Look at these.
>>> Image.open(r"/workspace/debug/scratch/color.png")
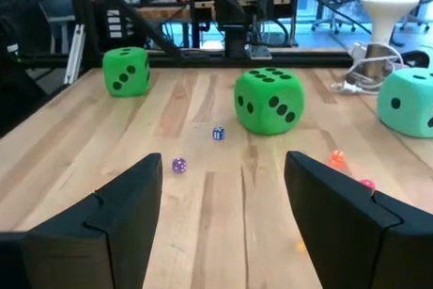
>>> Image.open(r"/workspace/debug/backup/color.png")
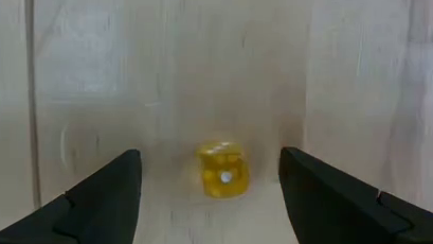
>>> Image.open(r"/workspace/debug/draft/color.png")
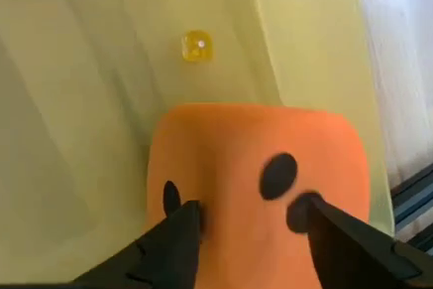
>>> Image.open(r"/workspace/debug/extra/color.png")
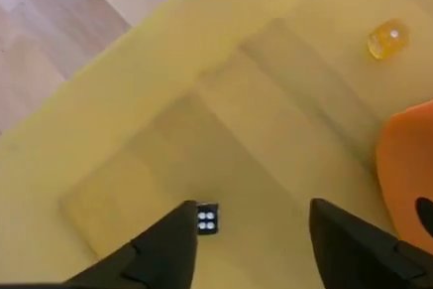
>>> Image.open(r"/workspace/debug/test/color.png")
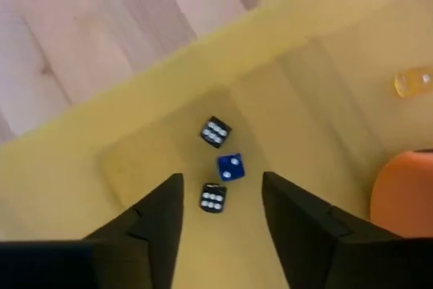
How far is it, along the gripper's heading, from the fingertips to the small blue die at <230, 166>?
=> 1.5 inches
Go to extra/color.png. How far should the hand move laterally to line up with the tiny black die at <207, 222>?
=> 0.9 inches to the left
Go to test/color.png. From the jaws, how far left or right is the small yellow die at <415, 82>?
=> 3.9 inches to the right
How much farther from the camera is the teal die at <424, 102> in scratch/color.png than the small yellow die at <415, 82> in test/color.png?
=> 10.6 inches
